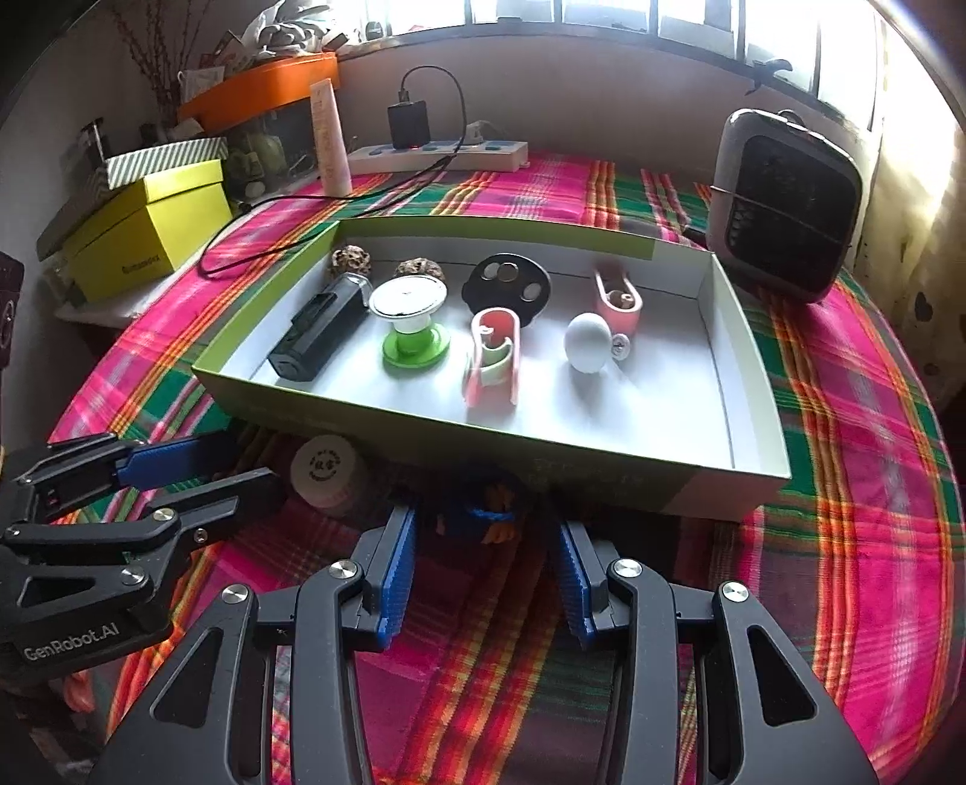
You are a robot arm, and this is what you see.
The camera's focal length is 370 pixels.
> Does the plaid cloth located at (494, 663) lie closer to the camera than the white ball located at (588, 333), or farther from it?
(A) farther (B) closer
(B)
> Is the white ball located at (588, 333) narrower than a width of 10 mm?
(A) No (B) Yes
(A)
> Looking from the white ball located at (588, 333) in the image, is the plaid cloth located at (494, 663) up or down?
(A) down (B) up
(A)
